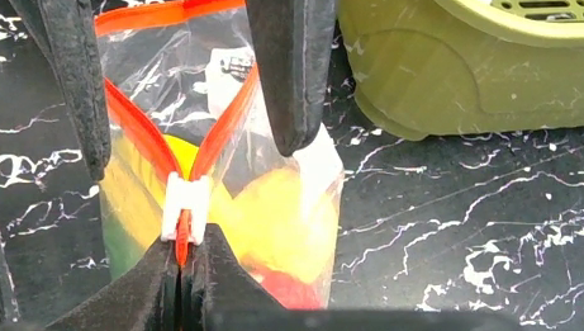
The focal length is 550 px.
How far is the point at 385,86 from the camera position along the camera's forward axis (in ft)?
1.380

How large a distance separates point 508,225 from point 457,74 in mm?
149

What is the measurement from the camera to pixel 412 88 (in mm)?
401

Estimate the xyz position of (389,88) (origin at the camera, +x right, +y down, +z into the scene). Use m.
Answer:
(0.070, -0.057, 0.418)

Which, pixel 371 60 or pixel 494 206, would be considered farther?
pixel 494 206

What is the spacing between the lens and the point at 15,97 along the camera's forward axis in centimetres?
41.3

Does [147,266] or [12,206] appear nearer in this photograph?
[147,266]

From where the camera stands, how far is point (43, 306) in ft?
1.151

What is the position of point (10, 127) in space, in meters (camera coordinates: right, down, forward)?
(-0.218, -0.030, 0.401)

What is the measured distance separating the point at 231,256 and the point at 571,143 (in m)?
0.463

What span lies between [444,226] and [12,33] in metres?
0.386

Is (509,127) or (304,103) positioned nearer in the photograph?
(304,103)

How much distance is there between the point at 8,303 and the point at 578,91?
1.360 ft

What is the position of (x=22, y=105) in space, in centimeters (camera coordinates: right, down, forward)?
(-21.4, -4.7, 41.1)

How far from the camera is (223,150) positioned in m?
0.144

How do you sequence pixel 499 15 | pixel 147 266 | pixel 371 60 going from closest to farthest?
pixel 147 266, pixel 499 15, pixel 371 60

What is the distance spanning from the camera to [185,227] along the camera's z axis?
122mm

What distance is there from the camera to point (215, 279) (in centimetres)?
10.1

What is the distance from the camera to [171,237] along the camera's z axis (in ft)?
0.401

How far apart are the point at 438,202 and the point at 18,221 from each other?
319 mm

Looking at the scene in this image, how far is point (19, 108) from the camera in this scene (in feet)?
1.344

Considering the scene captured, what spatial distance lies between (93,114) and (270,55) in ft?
0.144

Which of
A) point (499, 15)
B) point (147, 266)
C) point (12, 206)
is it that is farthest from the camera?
point (12, 206)
